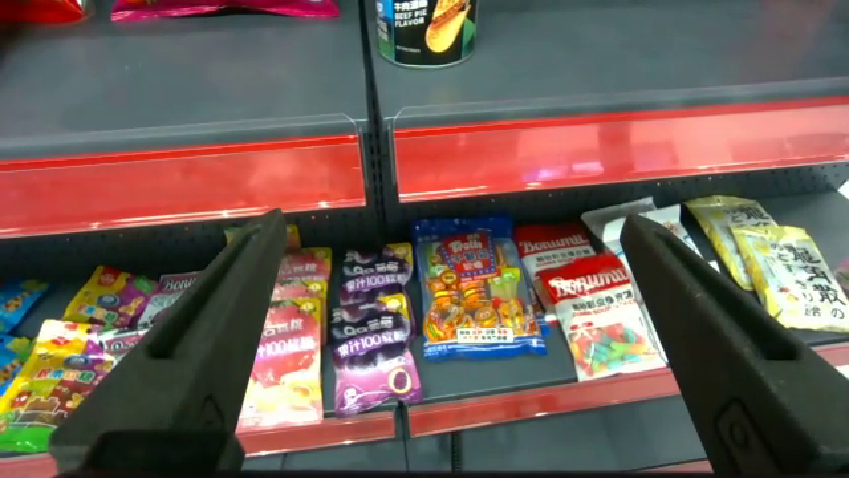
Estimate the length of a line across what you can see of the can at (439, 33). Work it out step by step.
True size ≈ 6.1 cm
Opposite edges: (378, 33), (475, 33)
Apparent size = 475 - 378 = 97 px
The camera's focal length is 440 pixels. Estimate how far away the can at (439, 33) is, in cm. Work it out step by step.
Distance from the camera = focal length × true size / apparent size = 440 × 6.1 / 97 = 27.7 cm
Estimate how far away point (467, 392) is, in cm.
55.8
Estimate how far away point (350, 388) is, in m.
0.549
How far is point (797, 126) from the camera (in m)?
0.253
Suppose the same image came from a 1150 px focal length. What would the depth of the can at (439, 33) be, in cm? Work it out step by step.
Distance from the camera = focal length × true size / apparent size = 1150 × 6.1 / 97 = 72.3 cm
